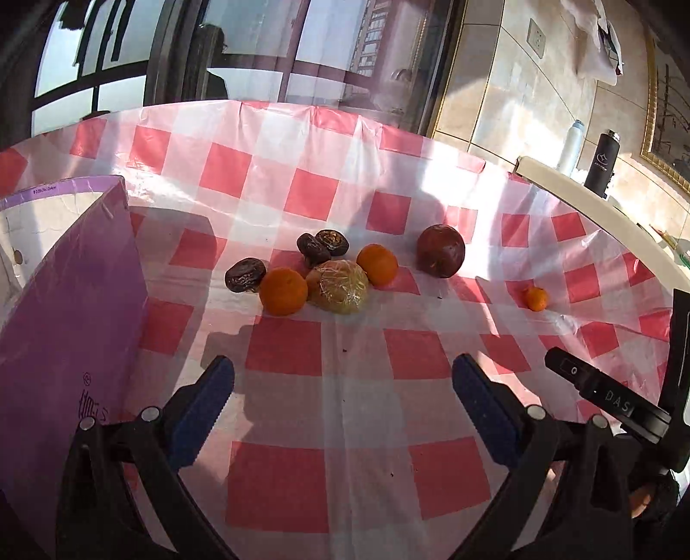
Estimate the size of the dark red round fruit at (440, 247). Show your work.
Real span: about 6.7 cm
Edge pixels: (438, 277), (442, 223)
Span in pixels = sqrt((442 - 438)^2 + (277 - 223)^2) = 54 px
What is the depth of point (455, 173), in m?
0.32
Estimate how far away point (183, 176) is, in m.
0.26
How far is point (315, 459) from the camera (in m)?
0.13
